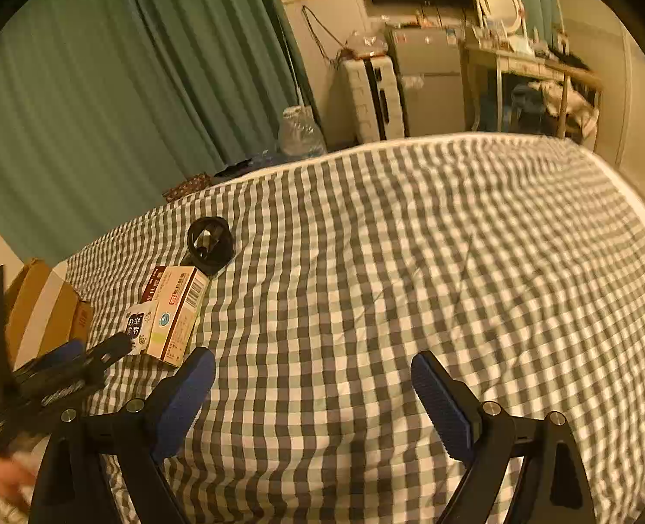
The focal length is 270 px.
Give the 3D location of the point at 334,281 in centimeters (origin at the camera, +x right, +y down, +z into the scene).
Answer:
(1.0, 1.7, 22.6)

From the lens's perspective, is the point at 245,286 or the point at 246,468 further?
the point at 245,286

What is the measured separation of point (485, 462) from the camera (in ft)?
0.14

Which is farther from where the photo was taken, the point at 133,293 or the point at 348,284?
the point at 133,293

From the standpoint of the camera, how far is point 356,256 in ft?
0.78

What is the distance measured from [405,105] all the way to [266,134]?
39.87 inches

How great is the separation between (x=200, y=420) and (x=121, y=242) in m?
0.36

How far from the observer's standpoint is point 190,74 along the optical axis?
133.8 centimetres

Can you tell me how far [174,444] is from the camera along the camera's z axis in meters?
0.06

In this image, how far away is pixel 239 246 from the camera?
0.960ft

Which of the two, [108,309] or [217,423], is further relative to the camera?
[108,309]

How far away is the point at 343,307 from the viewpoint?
208 mm

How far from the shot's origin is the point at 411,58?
1.03m

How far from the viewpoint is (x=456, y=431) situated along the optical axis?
6.3 cm

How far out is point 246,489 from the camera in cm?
12.7

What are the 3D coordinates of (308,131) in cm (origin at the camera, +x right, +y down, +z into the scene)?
(-7.0, -68.1, 127.2)

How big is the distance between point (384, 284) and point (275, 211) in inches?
6.40

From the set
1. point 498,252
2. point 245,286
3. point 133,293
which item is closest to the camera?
point 498,252

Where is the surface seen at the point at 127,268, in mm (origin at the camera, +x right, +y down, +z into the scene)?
(-304, 6, 335)

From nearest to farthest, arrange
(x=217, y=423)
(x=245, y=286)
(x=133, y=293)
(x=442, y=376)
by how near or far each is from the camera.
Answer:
(x=442, y=376) → (x=217, y=423) → (x=245, y=286) → (x=133, y=293)

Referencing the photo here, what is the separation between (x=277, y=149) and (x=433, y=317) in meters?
1.46

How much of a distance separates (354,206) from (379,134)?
1324 millimetres

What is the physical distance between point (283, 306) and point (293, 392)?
0.08 metres
